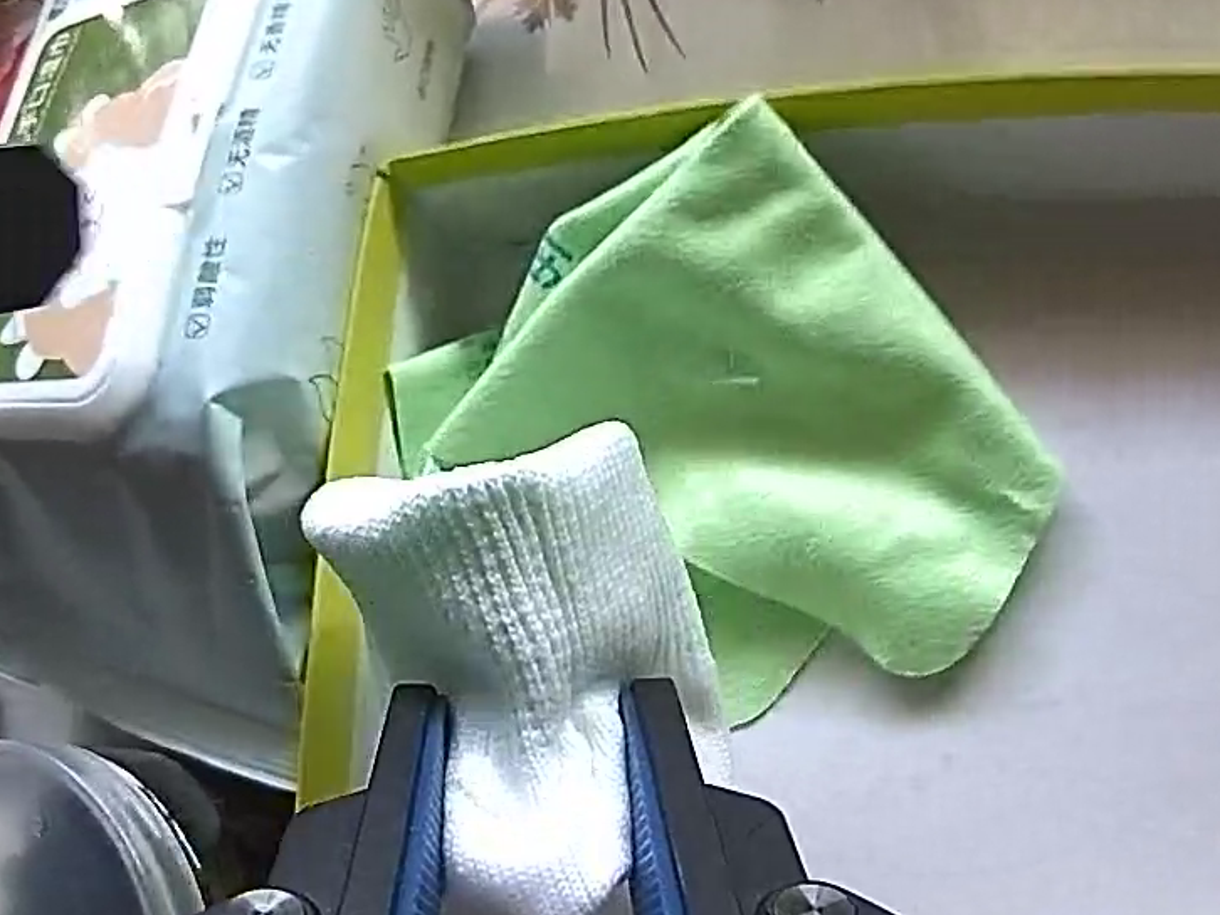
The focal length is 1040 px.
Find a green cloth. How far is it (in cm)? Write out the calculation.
Pixel: (846, 469)
Edges: (545, 235), (919, 676)
Size in pixels = √((919 − 545)² + (676 − 235)²) = 578 px
Real size ≈ 9.1 cm
Depth = focal length × real size / size in pixels = 1040 × 9.1 / 578 = 16.4 cm
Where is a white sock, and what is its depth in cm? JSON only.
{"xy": [528, 583], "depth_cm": 10.9}
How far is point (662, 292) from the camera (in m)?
0.157
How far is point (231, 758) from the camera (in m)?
0.169
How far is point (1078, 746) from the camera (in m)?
0.140
